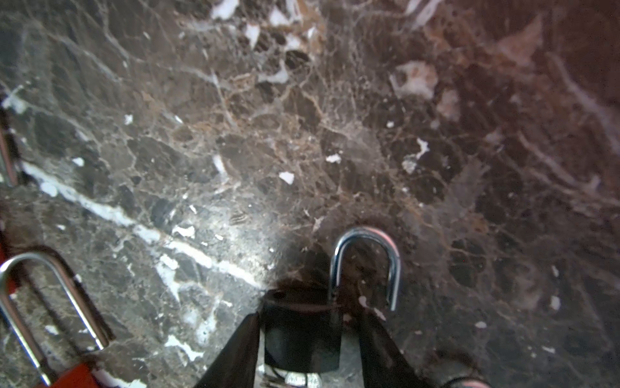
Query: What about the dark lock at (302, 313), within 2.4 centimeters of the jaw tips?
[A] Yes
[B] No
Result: A
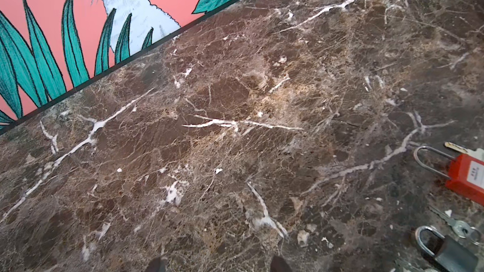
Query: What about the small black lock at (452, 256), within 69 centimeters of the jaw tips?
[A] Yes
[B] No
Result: A
